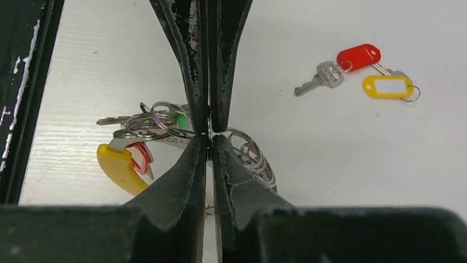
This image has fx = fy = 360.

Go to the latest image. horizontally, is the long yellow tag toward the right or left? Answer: right
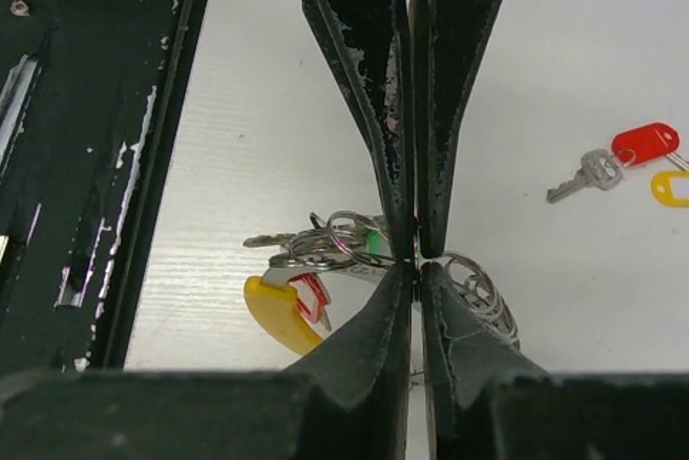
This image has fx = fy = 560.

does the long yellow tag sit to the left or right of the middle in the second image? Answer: right
